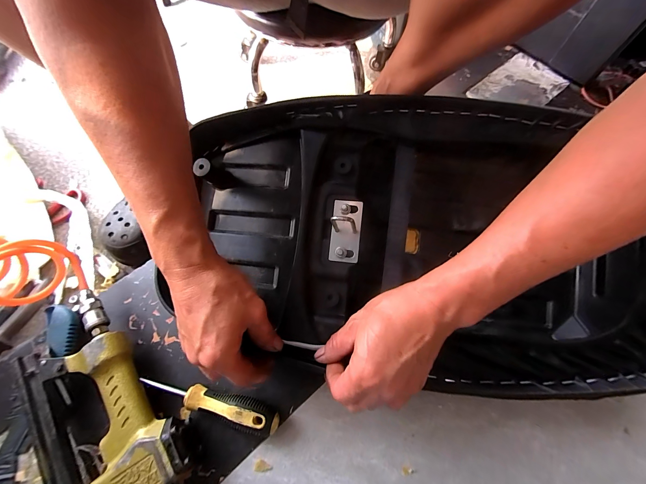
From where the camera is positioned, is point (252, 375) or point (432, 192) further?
point (432, 192)

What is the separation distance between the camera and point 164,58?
21.4 cm

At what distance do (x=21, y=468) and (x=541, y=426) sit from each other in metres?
0.578

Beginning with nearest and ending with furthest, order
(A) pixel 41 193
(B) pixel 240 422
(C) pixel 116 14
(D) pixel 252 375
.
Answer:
(C) pixel 116 14, (D) pixel 252 375, (B) pixel 240 422, (A) pixel 41 193

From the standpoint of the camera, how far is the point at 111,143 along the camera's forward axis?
0.648ft

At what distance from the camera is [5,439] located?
31.2 cm

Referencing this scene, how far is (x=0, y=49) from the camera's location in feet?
2.172

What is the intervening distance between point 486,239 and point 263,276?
0.734ft

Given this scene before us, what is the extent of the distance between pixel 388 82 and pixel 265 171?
0.204m

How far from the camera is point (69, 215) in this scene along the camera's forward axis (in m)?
0.493

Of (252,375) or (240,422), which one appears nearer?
(252,375)

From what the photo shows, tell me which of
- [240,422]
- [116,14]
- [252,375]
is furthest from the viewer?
[240,422]

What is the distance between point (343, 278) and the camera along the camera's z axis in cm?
29.5

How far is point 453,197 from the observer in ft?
1.051

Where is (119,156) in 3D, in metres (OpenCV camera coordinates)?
(-0.147, -0.062, 0.200)

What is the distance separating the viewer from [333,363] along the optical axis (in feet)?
0.842

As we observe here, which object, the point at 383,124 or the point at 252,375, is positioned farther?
the point at 383,124

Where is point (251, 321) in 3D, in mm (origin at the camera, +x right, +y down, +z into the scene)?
(-61, 68, 234)

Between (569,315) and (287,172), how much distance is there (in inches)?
14.22

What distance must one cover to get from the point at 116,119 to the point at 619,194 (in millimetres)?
320

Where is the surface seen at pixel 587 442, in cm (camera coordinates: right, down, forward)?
(29.4, 22.4, 30.6)

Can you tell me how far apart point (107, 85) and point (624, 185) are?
0.326m

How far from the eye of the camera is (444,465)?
297mm
